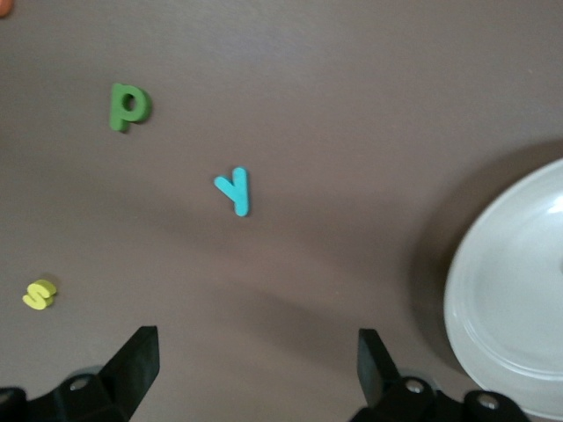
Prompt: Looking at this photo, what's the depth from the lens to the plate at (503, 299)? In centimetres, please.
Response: Approximately 24.6 cm.

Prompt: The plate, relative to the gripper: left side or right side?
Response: The plate? right.

